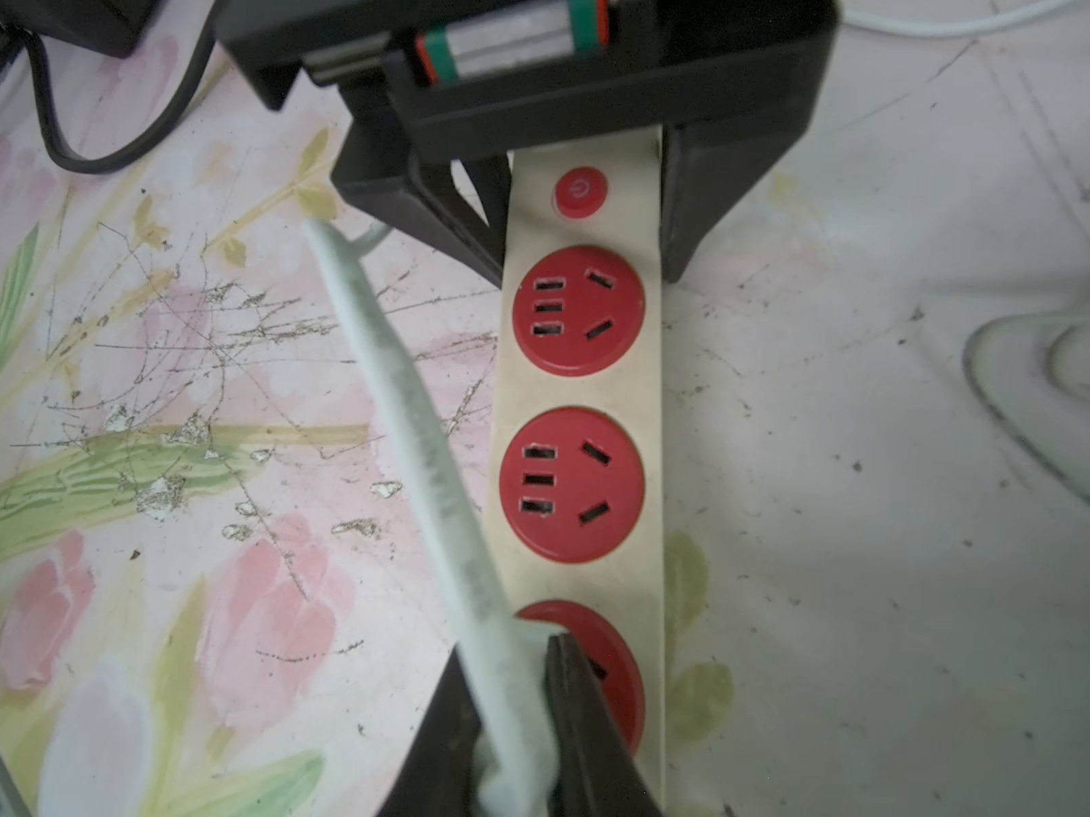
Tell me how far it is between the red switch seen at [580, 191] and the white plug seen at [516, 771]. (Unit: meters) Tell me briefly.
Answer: Straight-line distance, the red switch seen at [580, 191] to the white plug seen at [516, 771]: 0.13 m.
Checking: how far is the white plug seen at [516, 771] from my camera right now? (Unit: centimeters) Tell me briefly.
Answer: The distance from the camera to the white plug seen at [516, 771] is 6 cm.
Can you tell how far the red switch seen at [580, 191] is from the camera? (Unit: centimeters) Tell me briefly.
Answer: The red switch seen at [580, 191] is at a depth of 14 cm.
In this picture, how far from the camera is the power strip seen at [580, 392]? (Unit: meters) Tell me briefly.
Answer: The power strip seen at [580, 392] appears at a camera distance of 0.12 m.
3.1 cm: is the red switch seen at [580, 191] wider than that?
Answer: no
